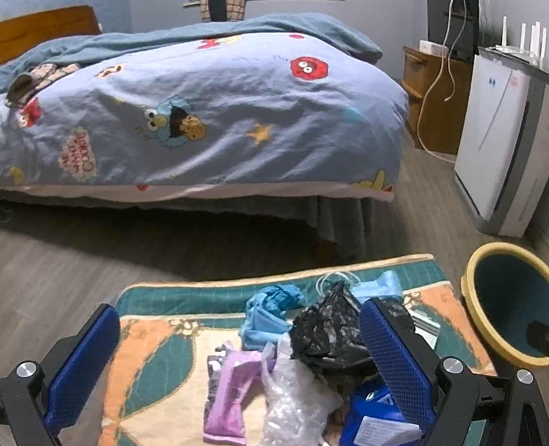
### the cartoon duvet at (182, 110) further than 100 cm from cam
Return a boolean.
False

### the blue packet at (374, 427) further than 50 cm from cam
Return a boolean.
False

### the patterned cushion at (153, 391) further than 70 cm from cam
Return a boolean.
False

### the spot at pixel (193, 63) further than 100 cm from cam
Return a boolean.
False

### the black plastic bag at (330, 335) further than 20 cm from cam
Return a boolean.
True

### the purple wrapper at (228, 391) further than 10 cm from cam
Return a boolean.
True

